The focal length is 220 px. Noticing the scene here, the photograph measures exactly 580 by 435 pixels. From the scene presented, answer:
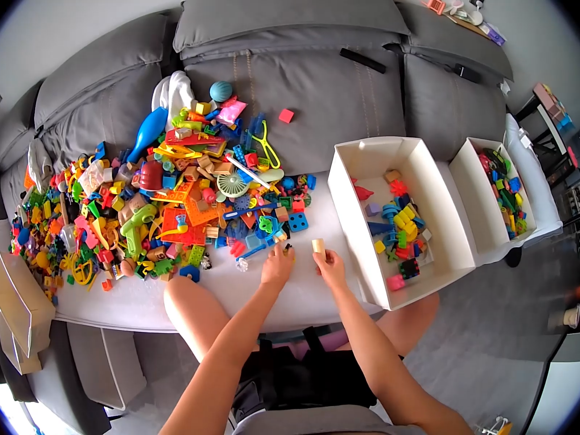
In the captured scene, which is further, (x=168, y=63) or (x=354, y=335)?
(x=168, y=63)

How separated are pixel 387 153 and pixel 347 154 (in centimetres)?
13.5

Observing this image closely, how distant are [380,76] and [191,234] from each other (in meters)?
0.752

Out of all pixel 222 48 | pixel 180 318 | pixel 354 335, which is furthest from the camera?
pixel 222 48

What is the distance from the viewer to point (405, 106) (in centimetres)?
70.0

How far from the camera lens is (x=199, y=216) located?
581 millimetres

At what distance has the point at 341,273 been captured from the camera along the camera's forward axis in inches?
20.67

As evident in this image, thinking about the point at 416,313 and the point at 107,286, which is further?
the point at 107,286

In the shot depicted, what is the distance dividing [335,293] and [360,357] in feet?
0.540

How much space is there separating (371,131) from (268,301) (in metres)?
0.551

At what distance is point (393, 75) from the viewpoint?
0.594 meters

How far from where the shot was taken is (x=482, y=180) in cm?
54.8

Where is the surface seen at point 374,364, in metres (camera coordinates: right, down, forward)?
(0.169, 0.288, 0.346)

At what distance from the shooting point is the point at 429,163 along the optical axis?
0.540 meters

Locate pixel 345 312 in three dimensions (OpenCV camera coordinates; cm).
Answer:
(12.6, 21.3, 45.8)

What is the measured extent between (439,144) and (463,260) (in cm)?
45.4

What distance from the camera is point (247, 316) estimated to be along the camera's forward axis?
38.9 centimetres

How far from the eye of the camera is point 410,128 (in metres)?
0.705

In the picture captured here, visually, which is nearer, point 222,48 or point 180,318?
point 180,318

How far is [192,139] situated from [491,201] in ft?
3.087

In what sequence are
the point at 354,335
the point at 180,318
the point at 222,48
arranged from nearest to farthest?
the point at 354,335 → the point at 180,318 → the point at 222,48

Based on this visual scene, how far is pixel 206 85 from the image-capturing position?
0.540 metres

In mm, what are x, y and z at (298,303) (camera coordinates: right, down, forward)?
(24, 237, 582)
